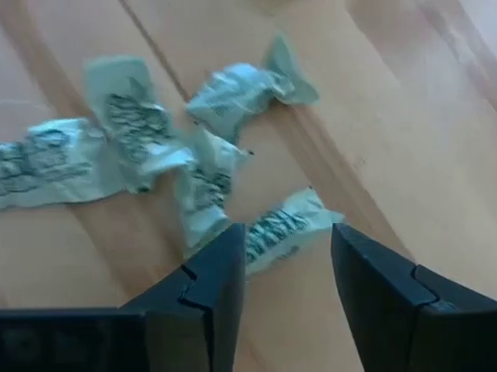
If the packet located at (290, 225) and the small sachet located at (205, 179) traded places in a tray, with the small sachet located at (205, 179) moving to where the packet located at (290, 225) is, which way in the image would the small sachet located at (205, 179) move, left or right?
right

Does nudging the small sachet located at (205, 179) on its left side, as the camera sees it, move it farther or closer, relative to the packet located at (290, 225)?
closer

